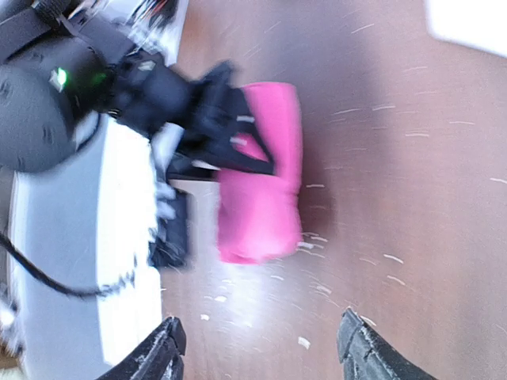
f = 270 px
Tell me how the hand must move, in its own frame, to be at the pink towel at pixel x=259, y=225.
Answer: Left: 0.1 centimeters / down: 2.3 centimeters / forward: 11.7 centimeters
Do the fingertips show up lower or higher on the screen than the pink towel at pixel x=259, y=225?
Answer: Lower
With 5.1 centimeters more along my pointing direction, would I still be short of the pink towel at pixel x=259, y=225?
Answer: Yes
